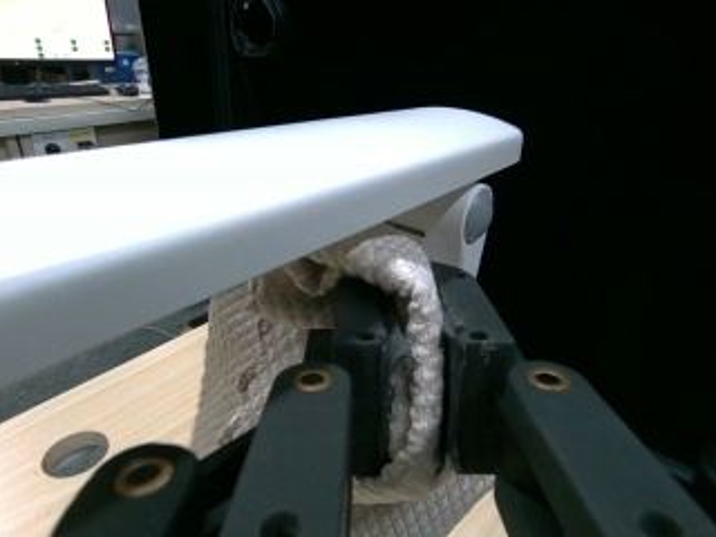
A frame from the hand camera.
depth of point column 32, row 137
I need it in centimeters. about 135.4 centimetres
depth of point column 468, row 363
I need it in centimeters. about 7.8 centimetres
depth of point column 146, row 388
I need it in centimeters. about 48.1 centimetres
depth of point column 412, row 283
I need it in centimeters. about 9.1 centimetres
